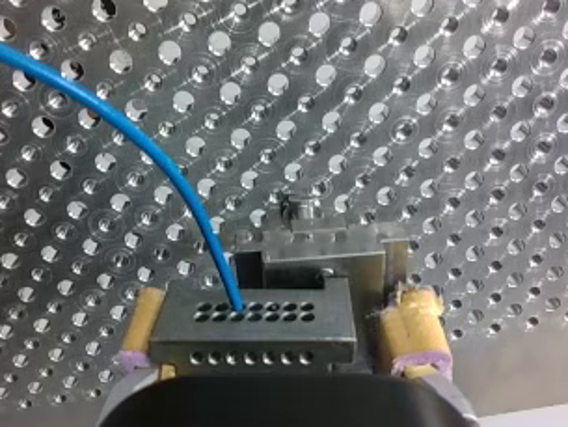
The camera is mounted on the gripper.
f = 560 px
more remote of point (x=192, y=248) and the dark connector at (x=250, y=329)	Point (x=192, y=248)
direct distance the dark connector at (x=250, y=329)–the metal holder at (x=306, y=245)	1.0 inches
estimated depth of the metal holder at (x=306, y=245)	4.9 inches
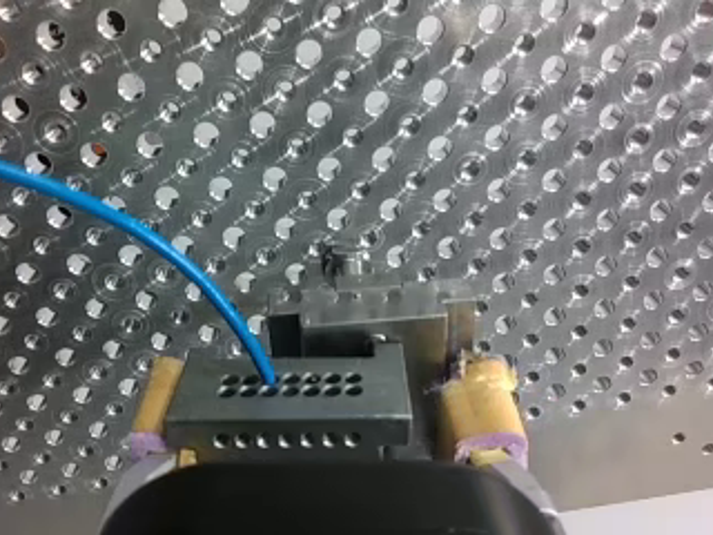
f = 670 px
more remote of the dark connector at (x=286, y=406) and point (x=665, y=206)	Point (x=665, y=206)
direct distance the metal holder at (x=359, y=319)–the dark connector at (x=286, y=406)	1.0 inches
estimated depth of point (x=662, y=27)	9.0 inches
